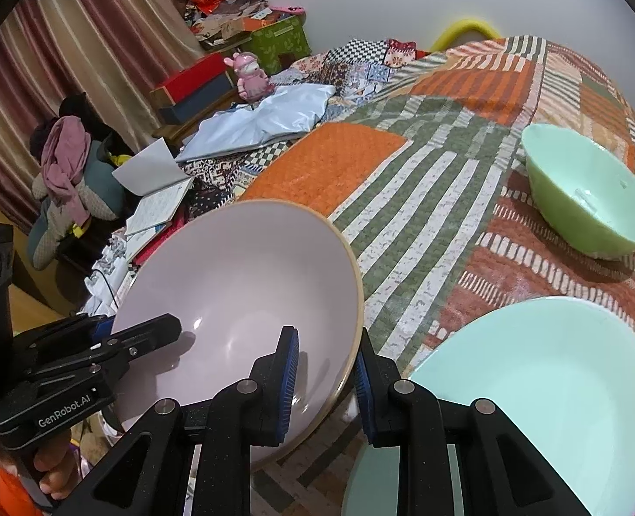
Q: dist pixel (170, 206) to pixel (211, 352) (mm)?
A: around 498mm
Q: dist pixel (309, 232) to pixel (284, 488) (mm)?
A: around 138mm
Q: dist pixel (530, 225) to pixel (155, 102) (mm)?
A: around 1155mm
Q: Between pixel (155, 102) and pixel (530, 225), which is further from where the shot was taken?
A: pixel (155, 102)
Q: Nearer to camera: pixel (284, 488), or pixel (211, 352)?
A: pixel (284, 488)
